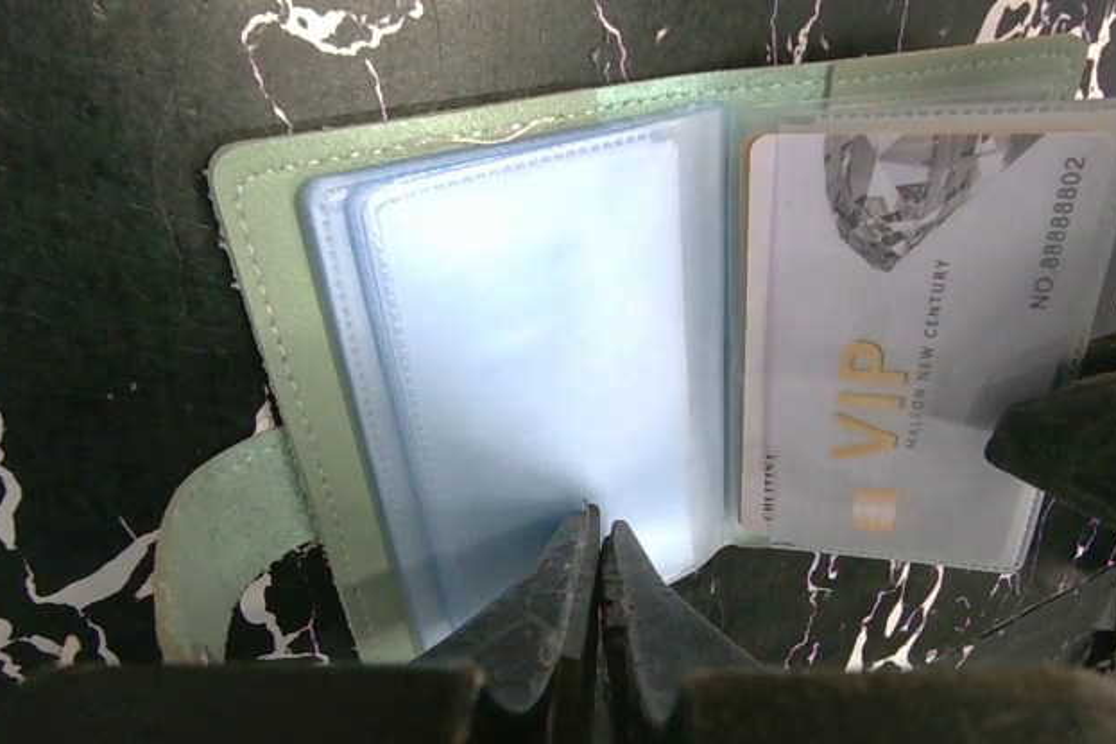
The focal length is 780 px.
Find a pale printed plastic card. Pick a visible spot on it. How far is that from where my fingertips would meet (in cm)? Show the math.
Where the fingertips would meet: at (597, 530), depth ~ 14.9 cm
Pale printed plastic card: at (932, 216), depth ~ 12.3 cm
Ahead = object depth - fingertip depth = 12.3 - 14.9 = -2.6 cm
Right of the fingertips ~ 5.4 cm
Down from the fingertips ~ -5.3 cm
Distance = sqrt(ahead**2 + right**2 + down**2) = sqrt((-2.6)**2 + 5.4**2 + (-5.3)**2) = 8.0 cm
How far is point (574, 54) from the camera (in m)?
0.119
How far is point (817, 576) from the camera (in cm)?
21.9
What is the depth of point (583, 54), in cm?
12.0
